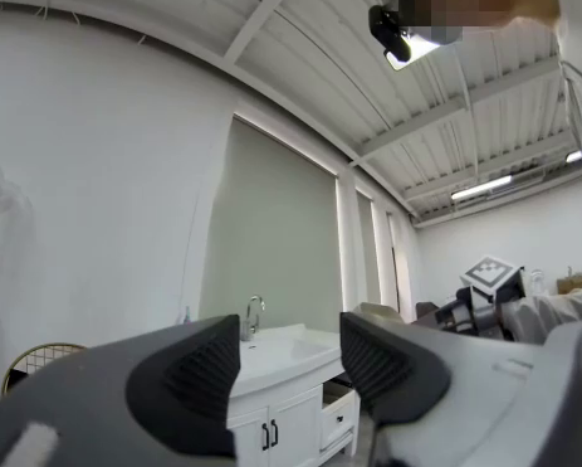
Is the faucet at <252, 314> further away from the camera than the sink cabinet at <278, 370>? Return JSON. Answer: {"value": true}
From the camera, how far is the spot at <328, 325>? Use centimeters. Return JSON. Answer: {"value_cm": 173.9}
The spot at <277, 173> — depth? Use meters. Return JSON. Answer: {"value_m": 1.731}
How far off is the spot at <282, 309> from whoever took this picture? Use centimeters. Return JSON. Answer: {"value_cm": 142.6}
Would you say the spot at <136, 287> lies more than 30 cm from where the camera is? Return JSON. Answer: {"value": true}
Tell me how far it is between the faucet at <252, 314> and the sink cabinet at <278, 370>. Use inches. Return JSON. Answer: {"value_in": 20.9}
